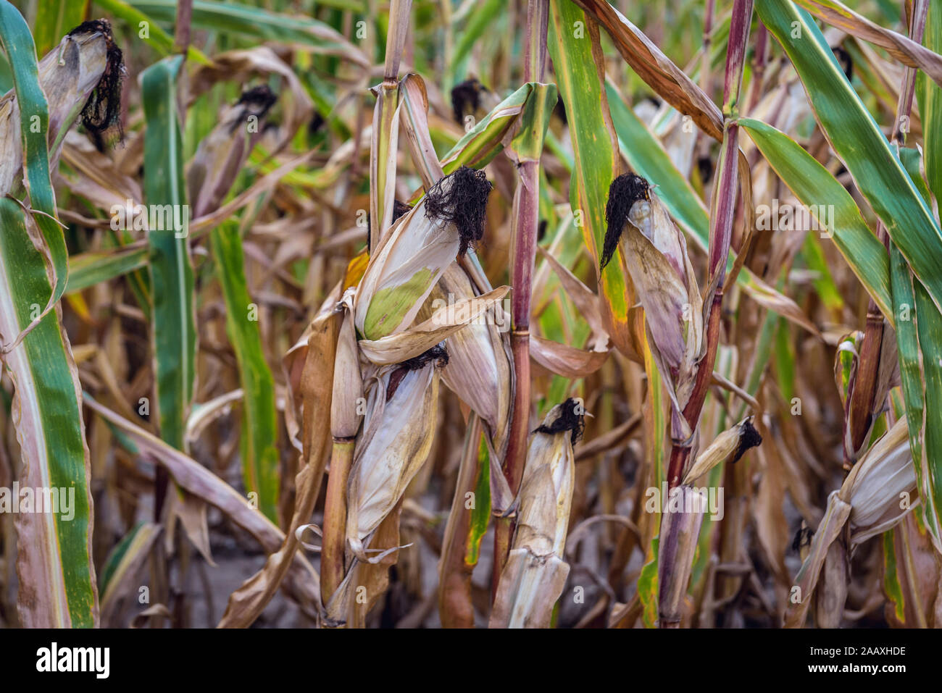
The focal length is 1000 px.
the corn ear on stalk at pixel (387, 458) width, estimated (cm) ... 5.7
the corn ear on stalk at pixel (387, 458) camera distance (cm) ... 84.3
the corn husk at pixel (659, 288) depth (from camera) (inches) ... 33.6
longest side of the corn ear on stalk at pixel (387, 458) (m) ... 0.248
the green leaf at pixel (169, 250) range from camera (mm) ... 1172
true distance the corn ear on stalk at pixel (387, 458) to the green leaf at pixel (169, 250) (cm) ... 48.0
